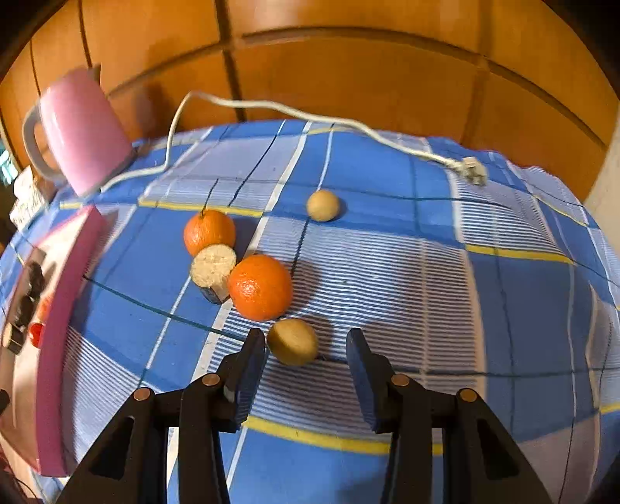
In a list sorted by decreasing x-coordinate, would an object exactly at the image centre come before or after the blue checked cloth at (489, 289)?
after

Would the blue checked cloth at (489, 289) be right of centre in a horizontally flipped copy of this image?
no

